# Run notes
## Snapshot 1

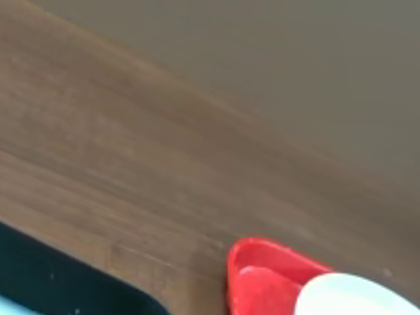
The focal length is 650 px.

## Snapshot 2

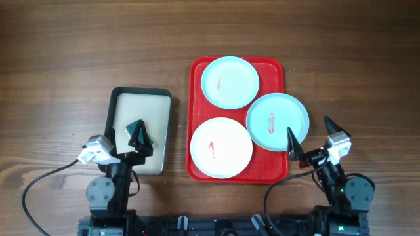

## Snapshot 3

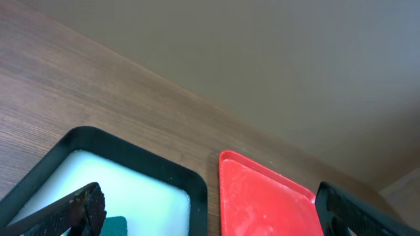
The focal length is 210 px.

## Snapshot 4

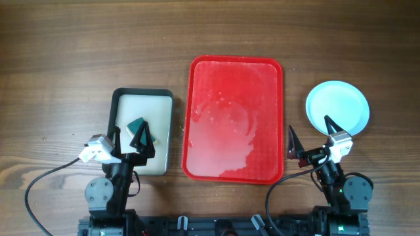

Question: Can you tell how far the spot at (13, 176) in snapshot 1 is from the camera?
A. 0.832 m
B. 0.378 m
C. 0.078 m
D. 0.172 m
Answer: B

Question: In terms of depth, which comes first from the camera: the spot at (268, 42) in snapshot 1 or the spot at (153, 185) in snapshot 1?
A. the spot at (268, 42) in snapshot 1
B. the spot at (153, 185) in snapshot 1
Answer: B

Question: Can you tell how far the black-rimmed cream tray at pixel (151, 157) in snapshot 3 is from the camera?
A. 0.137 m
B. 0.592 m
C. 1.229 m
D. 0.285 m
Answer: D

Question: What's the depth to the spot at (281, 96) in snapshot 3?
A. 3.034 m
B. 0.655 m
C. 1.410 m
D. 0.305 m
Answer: B

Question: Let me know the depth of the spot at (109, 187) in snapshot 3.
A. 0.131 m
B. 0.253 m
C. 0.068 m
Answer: B

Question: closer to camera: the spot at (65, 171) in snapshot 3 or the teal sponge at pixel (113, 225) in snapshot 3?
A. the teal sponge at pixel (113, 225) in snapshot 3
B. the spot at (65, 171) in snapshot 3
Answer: A

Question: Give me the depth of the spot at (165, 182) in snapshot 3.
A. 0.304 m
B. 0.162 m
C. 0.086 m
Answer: A

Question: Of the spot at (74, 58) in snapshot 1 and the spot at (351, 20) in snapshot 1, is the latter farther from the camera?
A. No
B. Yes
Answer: B

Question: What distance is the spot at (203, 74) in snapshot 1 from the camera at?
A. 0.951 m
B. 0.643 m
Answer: B

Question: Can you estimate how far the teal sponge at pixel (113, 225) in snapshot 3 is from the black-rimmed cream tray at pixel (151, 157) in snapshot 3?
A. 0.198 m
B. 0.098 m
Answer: B

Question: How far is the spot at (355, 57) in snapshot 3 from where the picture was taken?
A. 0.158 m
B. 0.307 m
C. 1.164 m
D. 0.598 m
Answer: D

